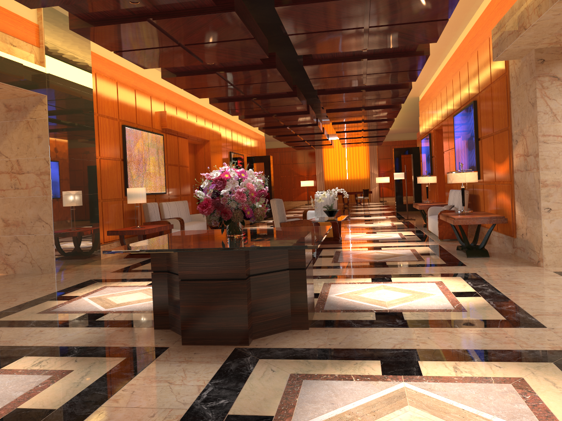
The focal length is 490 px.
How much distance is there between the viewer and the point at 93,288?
6.07m

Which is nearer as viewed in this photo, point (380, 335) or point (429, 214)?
point (380, 335)

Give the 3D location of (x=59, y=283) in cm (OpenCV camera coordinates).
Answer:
(-298, 125, 654)

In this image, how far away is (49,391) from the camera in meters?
2.90

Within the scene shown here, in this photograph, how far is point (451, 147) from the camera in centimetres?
1146

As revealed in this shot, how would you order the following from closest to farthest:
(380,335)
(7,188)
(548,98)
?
(380,335)
(548,98)
(7,188)

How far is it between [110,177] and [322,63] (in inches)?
180

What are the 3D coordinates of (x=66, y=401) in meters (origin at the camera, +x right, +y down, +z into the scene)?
(-1.21, 1.19, 2.75)

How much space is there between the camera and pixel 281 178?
31.5 m

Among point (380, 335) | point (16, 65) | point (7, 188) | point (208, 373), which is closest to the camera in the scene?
point (208, 373)

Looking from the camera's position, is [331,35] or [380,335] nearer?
[380,335]

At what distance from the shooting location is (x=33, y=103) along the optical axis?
296 inches

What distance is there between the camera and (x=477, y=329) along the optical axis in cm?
372

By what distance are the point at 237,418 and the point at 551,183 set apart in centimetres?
522

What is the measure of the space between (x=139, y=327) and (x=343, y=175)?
2723 cm

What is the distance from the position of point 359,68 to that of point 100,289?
230 inches

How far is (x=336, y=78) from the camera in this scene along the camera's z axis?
9.71 meters

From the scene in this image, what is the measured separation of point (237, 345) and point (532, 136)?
4.82 m

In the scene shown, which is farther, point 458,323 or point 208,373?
point 458,323

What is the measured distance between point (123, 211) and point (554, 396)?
867 centimetres

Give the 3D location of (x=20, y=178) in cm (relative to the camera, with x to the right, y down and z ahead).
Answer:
(-406, -19, 757)

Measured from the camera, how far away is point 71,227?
795cm

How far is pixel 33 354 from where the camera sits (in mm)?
3608
